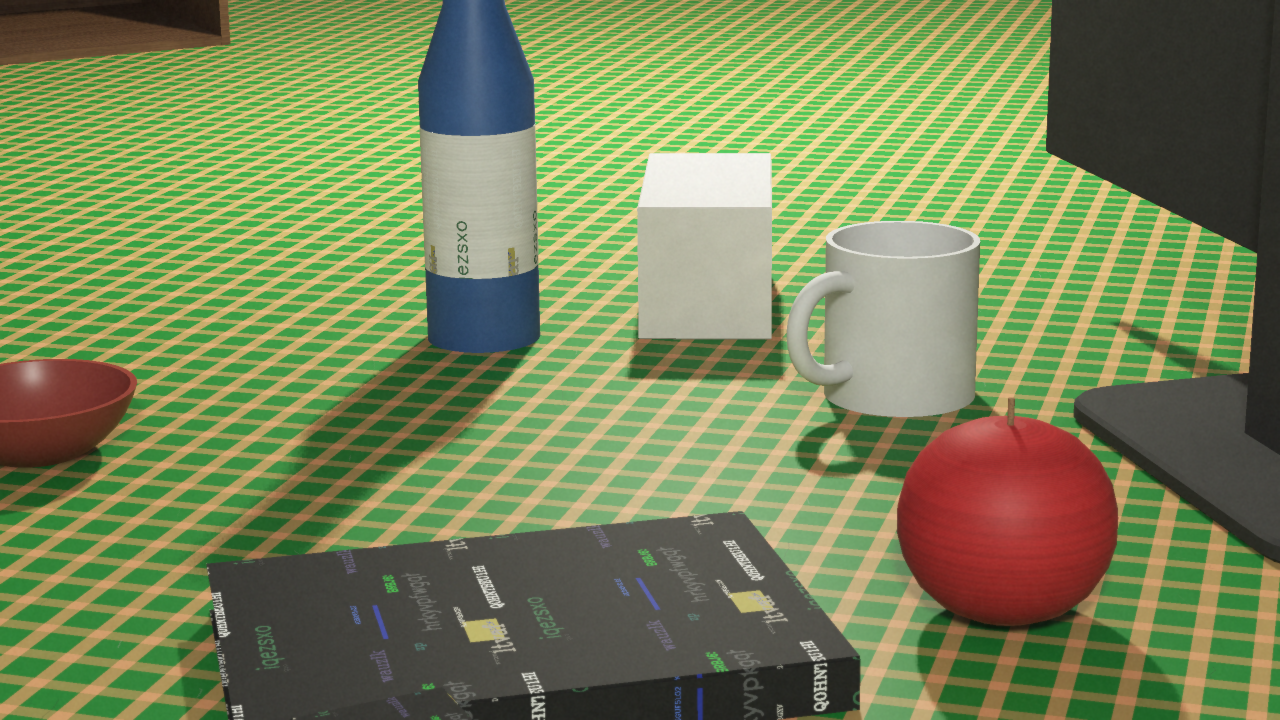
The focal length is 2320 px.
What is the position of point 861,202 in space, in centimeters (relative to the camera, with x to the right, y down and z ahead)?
(14.6, -10.4, 152.4)

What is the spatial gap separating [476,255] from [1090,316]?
0.338 meters

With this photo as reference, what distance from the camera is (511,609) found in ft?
2.741

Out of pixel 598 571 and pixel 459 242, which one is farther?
pixel 459 242

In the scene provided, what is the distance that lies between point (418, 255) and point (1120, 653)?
0.663 m

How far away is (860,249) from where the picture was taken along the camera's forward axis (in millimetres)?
1145

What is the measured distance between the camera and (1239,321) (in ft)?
4.098

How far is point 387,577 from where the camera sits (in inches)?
34.07

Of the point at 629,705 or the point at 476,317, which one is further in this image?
the point at 476,317

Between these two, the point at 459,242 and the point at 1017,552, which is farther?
the point at 459,242

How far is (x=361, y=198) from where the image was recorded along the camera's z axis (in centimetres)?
155.0

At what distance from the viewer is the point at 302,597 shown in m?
0.848

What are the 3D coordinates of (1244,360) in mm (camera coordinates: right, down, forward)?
(308, 0, 1181)

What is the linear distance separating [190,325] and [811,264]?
366 mm

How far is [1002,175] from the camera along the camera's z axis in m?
1.596

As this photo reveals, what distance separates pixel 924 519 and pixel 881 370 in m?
0.259

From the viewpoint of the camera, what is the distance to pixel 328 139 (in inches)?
68.40
